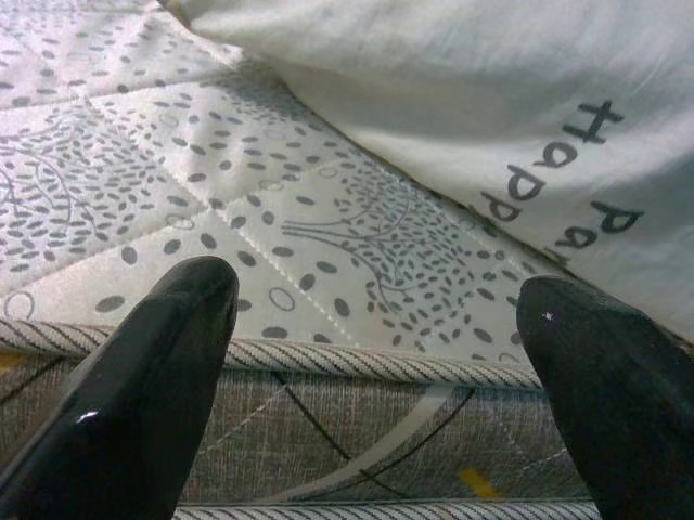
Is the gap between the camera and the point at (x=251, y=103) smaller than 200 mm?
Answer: No
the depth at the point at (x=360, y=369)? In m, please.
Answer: 0.156 m
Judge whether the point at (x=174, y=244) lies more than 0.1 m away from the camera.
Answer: Yes
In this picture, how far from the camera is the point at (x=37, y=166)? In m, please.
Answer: 0.183 m
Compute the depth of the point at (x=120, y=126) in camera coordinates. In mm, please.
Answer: 217 mm
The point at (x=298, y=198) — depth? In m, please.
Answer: 0.213 m
